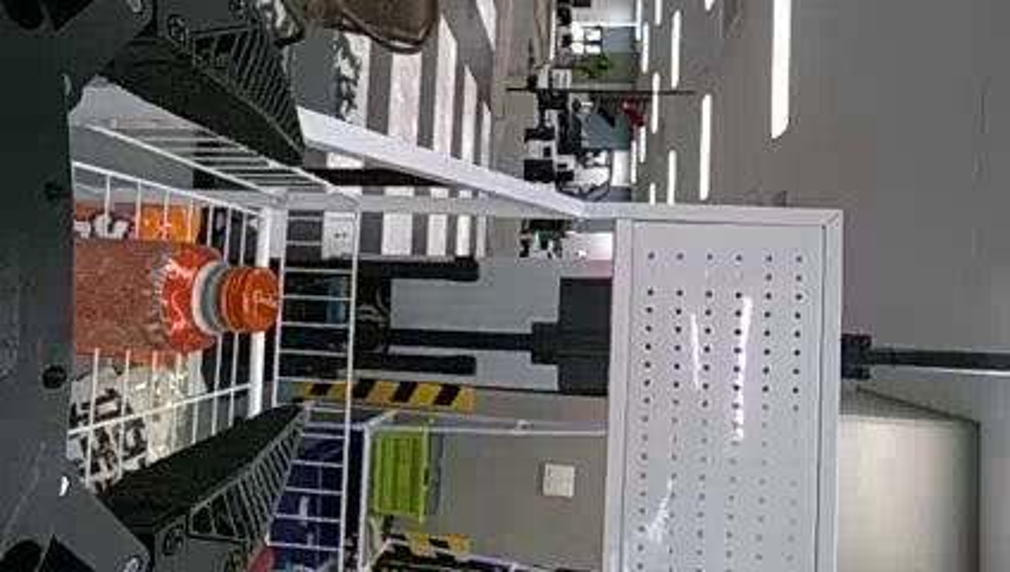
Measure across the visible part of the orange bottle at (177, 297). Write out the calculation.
True size ≈ 5.9 cm
Endpoints: (177, 244), (177, 353)
Size in pixels = 353 - 244 = 109 px
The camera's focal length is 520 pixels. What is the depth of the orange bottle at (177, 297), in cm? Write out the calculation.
Distance from the camera = focal length × true size / size in pixels = 520 × 5.9 / 109 = 28.1 cm
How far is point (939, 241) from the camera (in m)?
2.17
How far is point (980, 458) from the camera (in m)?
1.84
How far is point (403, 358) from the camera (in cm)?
171.0
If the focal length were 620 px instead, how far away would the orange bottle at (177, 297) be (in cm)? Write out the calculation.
Distance from the camera = focal length × true size / size in pixels = 620 × 5.9 / 109 = 33.6 cm
